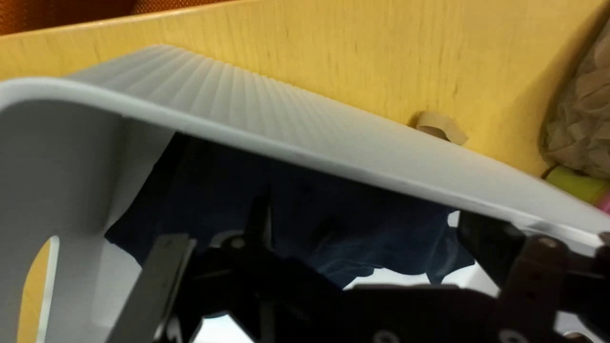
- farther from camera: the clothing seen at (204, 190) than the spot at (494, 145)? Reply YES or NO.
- NO
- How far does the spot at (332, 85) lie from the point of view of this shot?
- approximately 26.0 cm
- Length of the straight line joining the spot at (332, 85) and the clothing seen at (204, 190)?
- approximately 12.0 cm
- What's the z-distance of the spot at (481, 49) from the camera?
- approximately 26.3 cm
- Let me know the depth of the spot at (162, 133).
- approximately 23.9 cm
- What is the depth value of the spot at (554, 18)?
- approximately 26.1 cm
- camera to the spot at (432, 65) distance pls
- approximately 26.3 cm
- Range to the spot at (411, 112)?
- approximately 27.8 cm
